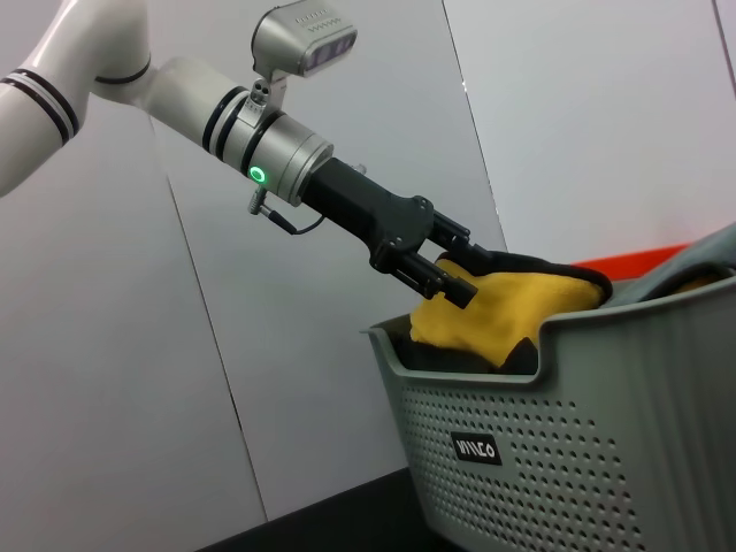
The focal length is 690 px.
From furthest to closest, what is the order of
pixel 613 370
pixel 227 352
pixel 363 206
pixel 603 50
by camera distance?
pixel 227 352 → pixel 603 50 → pixel 363 206 → pixel 613 370

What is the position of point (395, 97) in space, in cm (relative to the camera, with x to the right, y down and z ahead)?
(2.5, -22.9, 88.2)

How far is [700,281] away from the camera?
373mm

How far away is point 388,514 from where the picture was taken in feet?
2.361

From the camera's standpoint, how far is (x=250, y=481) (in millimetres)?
793

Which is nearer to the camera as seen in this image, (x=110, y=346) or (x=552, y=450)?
(x=552, y=450)

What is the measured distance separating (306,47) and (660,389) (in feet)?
0.981

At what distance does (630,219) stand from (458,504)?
33.1 centimetres

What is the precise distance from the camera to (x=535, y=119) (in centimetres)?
78.9

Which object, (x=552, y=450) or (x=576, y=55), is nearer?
(x=552, y=450)

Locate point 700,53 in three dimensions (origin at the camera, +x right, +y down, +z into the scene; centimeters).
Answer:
(26.2, -18.1, 56.7)

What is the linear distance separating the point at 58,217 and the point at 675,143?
608mm

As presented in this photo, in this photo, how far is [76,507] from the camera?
733 mm

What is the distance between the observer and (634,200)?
67.4cm

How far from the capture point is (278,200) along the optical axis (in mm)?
812

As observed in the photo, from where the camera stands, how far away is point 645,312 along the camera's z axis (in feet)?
1.129

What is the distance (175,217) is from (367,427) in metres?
0.332

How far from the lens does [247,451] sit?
0.795 meters

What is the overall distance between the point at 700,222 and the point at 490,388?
281 mm

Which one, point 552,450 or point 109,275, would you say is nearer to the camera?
point 552,450

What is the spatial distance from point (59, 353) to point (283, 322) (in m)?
0.238

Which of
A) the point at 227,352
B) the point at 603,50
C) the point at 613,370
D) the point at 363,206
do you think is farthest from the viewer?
the point at 227,352

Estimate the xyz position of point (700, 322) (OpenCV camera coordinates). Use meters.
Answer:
(0.159, 0.022, 0.344)
